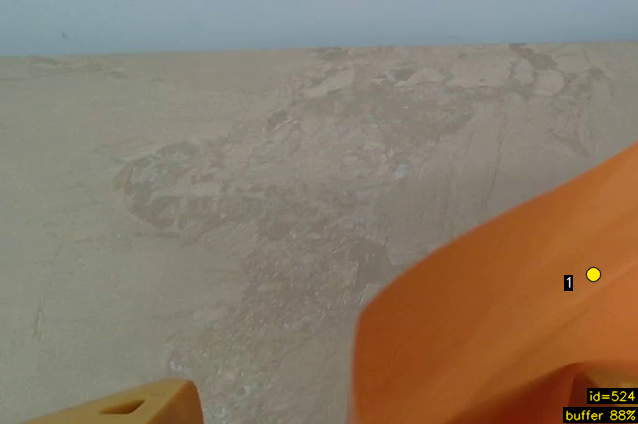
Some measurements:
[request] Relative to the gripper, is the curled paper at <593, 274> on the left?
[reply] No.
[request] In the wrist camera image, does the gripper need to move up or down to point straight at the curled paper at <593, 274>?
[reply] up
